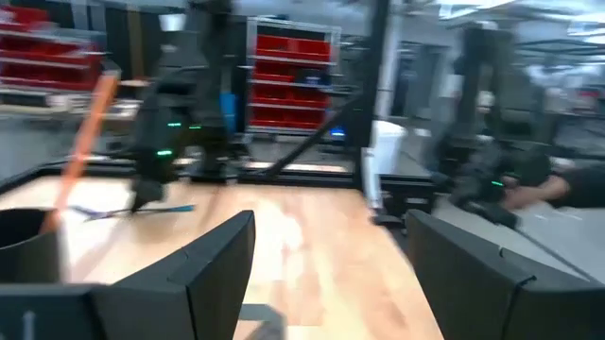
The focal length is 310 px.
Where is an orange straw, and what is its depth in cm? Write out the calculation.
Pixel: (89, 130)
Edge pixels: (50, 231), (112, 73)
Size in pixels = √((112 - 50)² + (231 - 73)²) = 170 px
Actual size ≈ 14.1 cm
Distance = focal length × actual size / size in pixels = 310 × 14.1 / 170 = 25.7 cm
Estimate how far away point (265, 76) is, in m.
4.671
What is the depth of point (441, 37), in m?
4.719
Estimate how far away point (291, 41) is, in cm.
459.7
